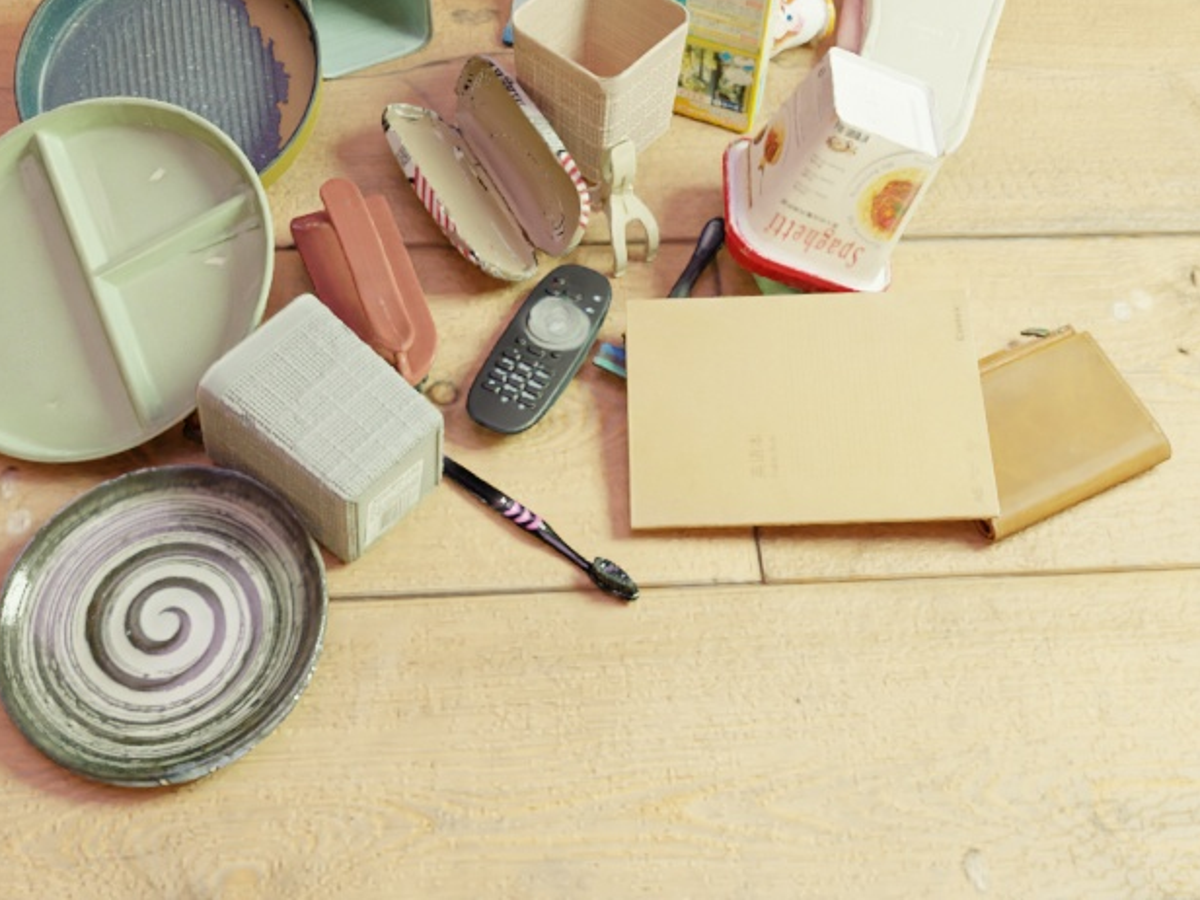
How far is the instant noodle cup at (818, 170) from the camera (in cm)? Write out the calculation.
Edge pixels: (835, 47), (834, 292)
Real size across the view ≈ 15.2 cm
Apparent size = √((835 - 834)² + (292 - 47)²) = 245 px
Focal length ≈ 1790 px
Distance = focal length × real size / apparent size = 1790 × 15.2 / 245 = 111.1 cm
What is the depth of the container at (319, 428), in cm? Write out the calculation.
Edge pixels: (226, 352), (405, 516)
Real size across the view ≈ 13.7 cm
Apparent size = √((405 - 226)² + (516 - 352)²) = 243 px
Distance = focal length × real size / apparent size = 1790 × 13.7 / 243 = 100.9 cm
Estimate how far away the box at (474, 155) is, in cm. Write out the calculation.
Edge pixels: (399, 102), (520, 282)
Real size across the view ≈ 14.0 cm
Apparent size = √((520 - 399)² + (282 - 102)²) = 217 px
Distance = focal length × real size / apparent size = 1790 × 14.0 / 217 = 115.5 cm
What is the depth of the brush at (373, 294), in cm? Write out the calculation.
Edge pixels: (328, 179), (414, 384)
Real size across the view ≈ 13.5 cm
Apparent size = √((414 - 328)² + (384 - 179)²) = 222 px
Distance = focal length × real size / apparent size = 1790 × 13.5 / 222 = 108.9 cm
